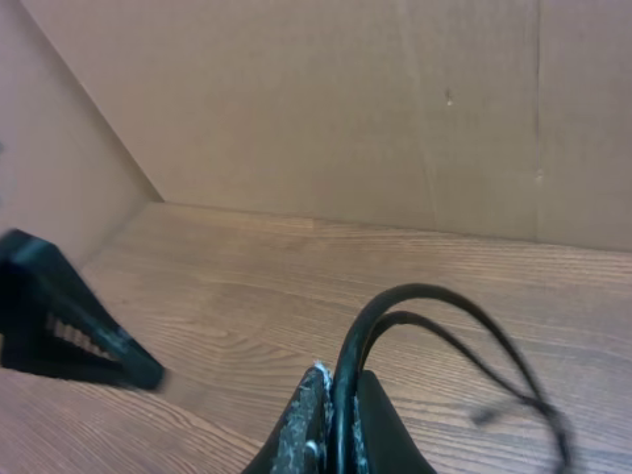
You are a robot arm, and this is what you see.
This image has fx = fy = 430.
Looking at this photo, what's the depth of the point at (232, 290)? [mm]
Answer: 738 millimetres.
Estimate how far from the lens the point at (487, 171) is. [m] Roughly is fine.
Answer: 0.54 metres.
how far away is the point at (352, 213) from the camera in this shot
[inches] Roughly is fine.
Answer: 29 inches.
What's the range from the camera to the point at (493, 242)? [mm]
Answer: 608 millimetres.
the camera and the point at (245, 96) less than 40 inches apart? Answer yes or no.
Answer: Yes.
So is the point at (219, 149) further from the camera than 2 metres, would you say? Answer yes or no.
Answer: No.
